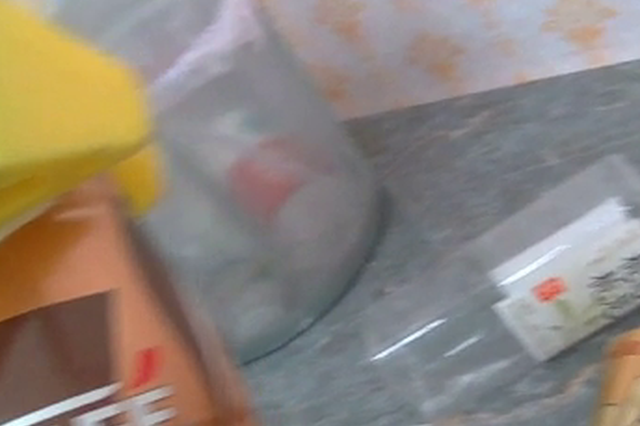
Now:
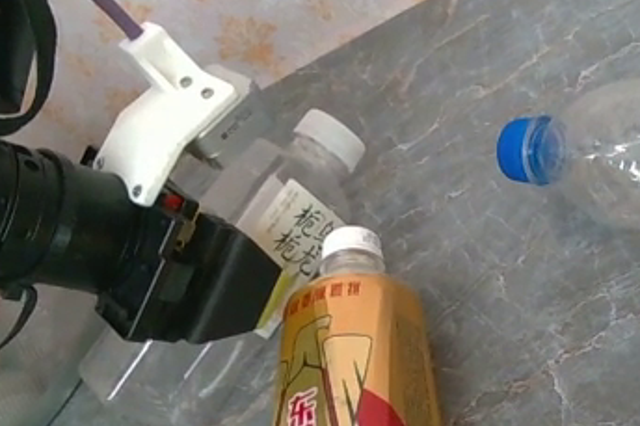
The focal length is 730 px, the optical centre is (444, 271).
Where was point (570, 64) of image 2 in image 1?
out of view
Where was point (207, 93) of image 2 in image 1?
moved
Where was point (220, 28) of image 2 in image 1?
[555, 1]
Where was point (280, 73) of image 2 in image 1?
[597, 61]
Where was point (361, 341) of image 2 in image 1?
out of view
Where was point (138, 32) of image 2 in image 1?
moved
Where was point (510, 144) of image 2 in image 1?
out of view
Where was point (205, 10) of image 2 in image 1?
out of view
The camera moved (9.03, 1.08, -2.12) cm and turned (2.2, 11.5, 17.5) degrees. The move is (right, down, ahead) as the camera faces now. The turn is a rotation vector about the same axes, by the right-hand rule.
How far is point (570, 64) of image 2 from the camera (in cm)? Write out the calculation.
In image 1: out of view, so can't triangulate
Depth by eye: about 40.1 cm
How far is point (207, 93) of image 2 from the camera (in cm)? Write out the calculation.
In image 1: it moved, so can't triangulate
Depth by eye: about 33.6 cm
